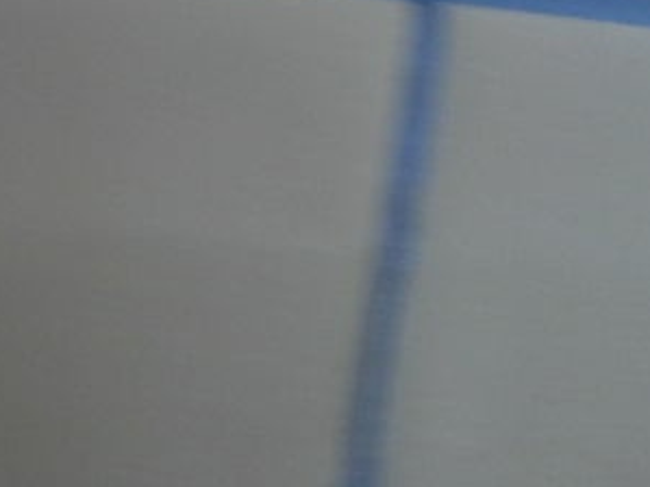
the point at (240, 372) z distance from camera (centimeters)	28.7
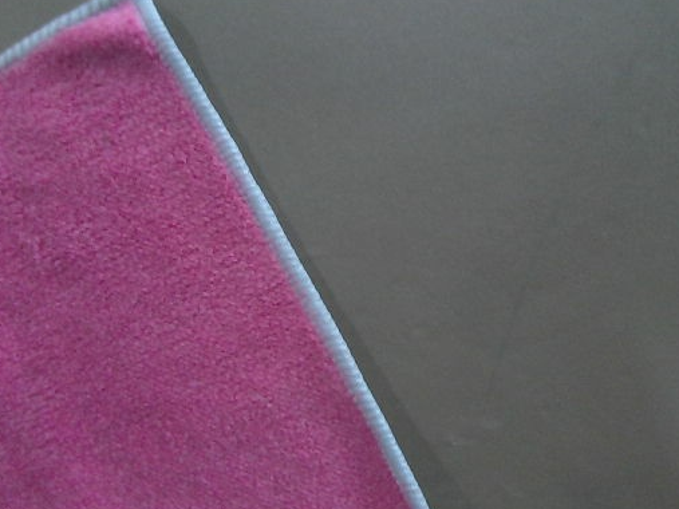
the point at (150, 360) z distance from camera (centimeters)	21.3
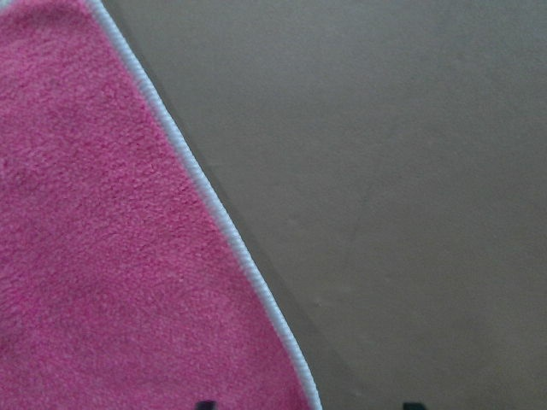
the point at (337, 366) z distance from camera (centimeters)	16.5
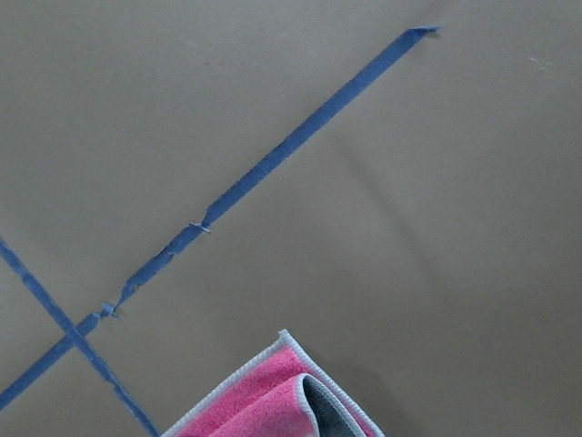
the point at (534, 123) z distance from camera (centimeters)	25.1
